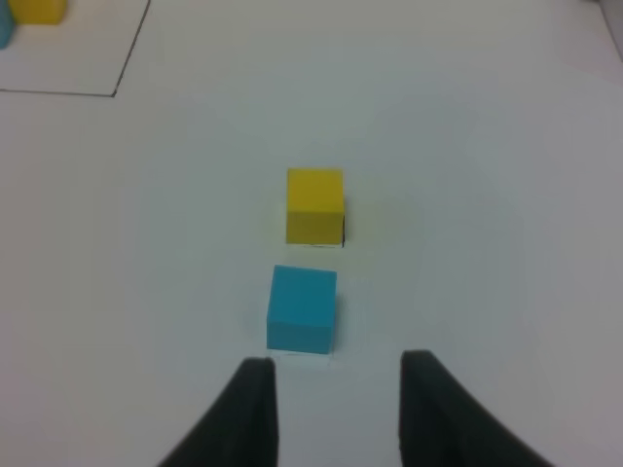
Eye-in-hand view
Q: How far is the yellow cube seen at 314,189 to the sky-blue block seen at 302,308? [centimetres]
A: About 9.7 cm
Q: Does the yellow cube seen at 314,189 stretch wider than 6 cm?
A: Nope
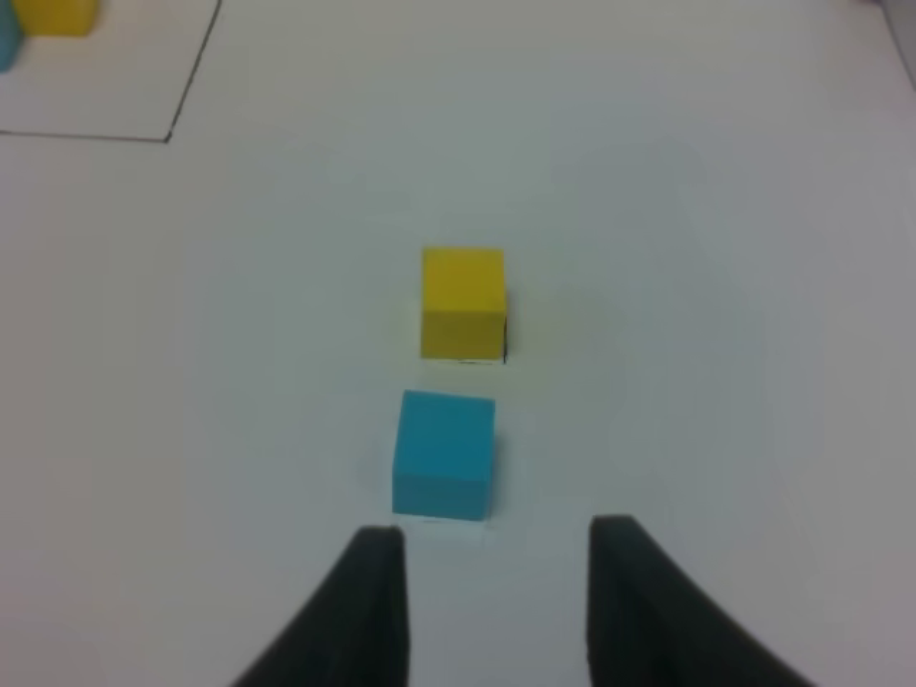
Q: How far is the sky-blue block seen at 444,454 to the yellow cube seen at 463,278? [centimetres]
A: About 9.7 cm
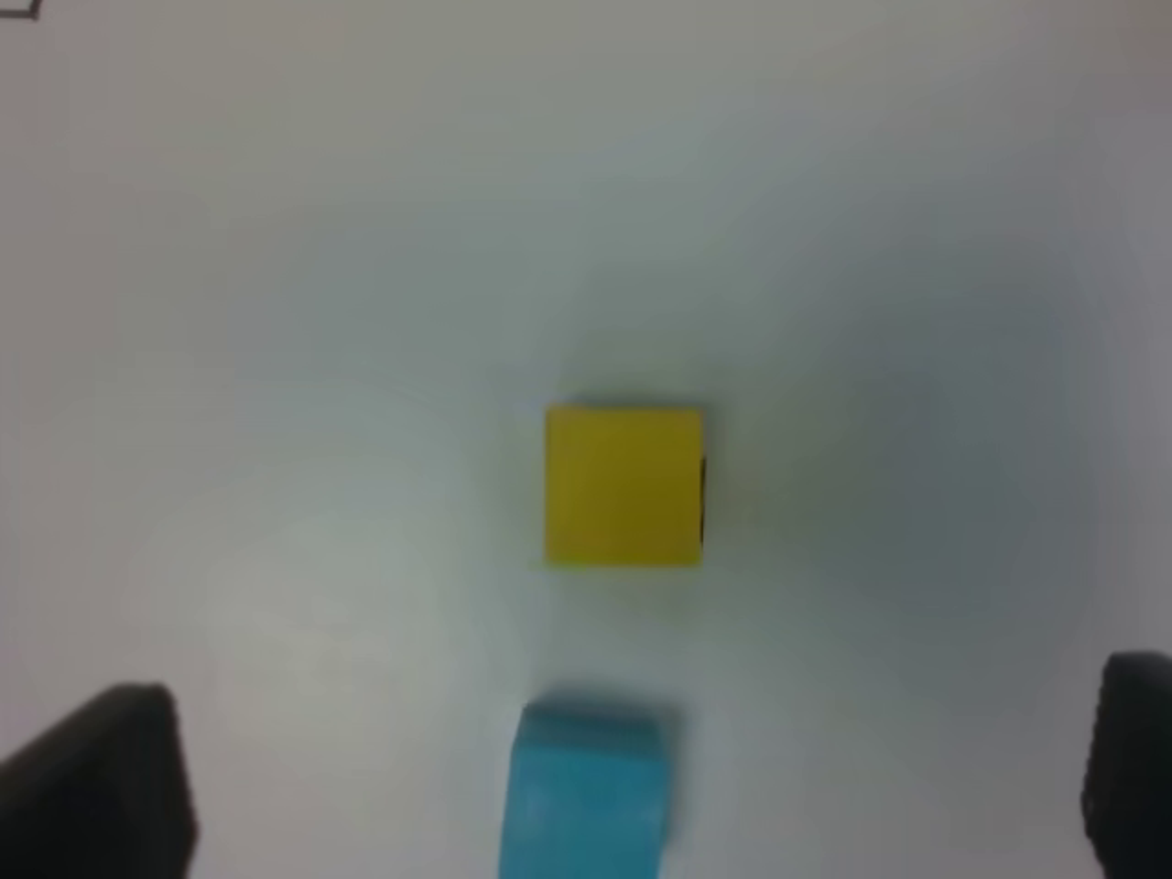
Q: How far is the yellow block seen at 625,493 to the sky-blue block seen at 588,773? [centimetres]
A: About 7.1 cm
